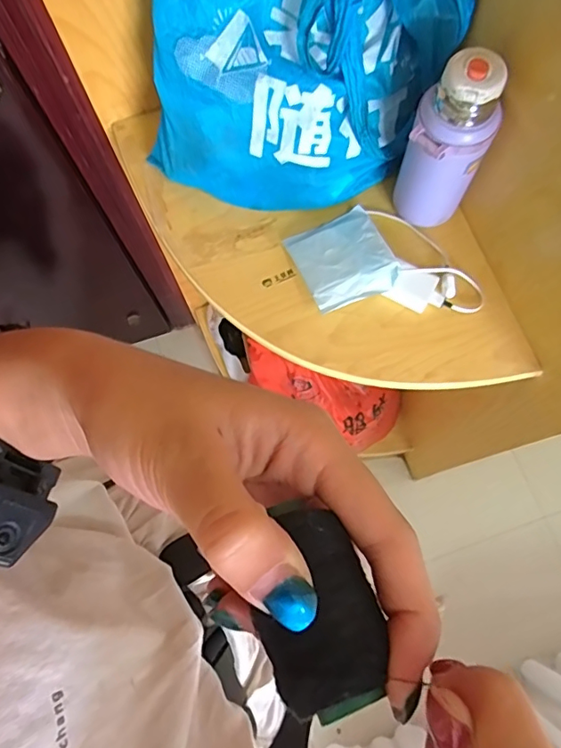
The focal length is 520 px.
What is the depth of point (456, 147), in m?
0.52
